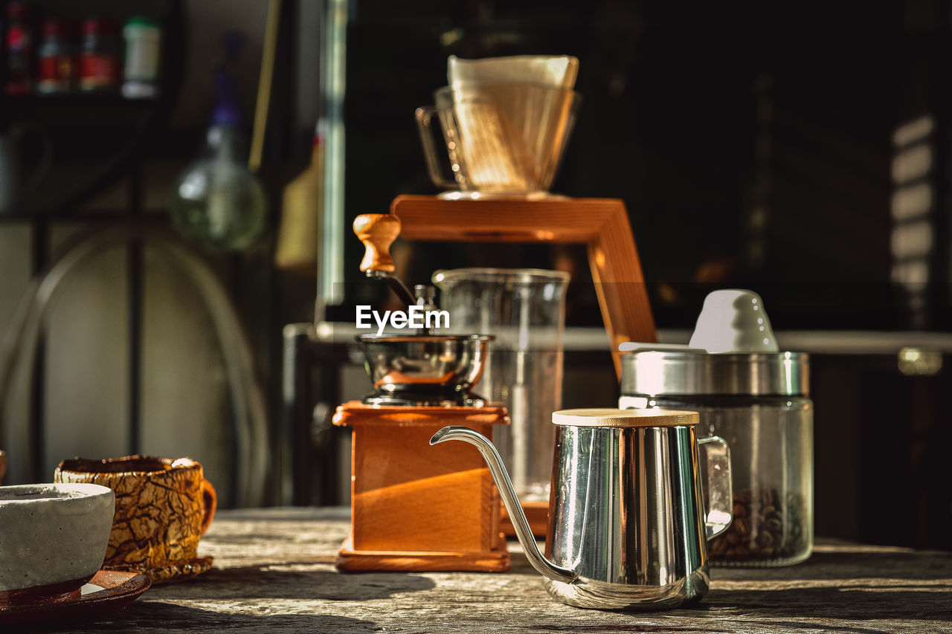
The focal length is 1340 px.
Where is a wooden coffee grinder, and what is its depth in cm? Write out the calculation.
Position in the image: (399, 451)
Endpoints: (390, 214), (433, 568)
Size in pixels = sqrt((433 - 390)**2 + (568 - 214)**2) = 357 px
Physical size ~ 20.7 cm
Distance from the camera = focal length * physical size / size in pixels = 1340 * 20.7 / 357 = 77.7 cm
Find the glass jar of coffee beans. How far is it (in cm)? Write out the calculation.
Position in the image: (752, 438)
Endpoints: (693, 350), (805, 558)
Size in pixels = sqrt((805 - 693)**2 + (558 - 350)**2) = 236 px
Physical size ~ 13.8 cm
Distance from the camera = focal length * physical size / size in pixels = 1340 * 13.8 / 236 = 78.4 cm
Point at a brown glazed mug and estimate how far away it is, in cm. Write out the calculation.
Position in the image: (152, 511)
Endpoints: (77, 458), (210, 566)
Size in pixels = sqrt((210 - 77)**2 + (566 - 458)**2) = 171 px
Physical size ~ 9.2 cm
Distance from the camera = focal length * physical size / size in pixels = 1340 * 9.2 / 171 = 72.1 cm
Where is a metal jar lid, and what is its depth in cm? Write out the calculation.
Position in the image: (715, 374)
Endpoints: (622, 372), (808, 374)
Size in pixels = sqrt((808 - 622)**2 + (374 - 372)**2) = 186 px
Physical size ~ 10.9 cm
Distance from the camera = focal length * physical size / size in pixels = 1340 * 10.9 / 186 = 78.5 cm
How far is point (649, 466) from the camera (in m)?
0.672
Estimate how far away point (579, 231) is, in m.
0.872
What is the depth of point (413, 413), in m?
0.775
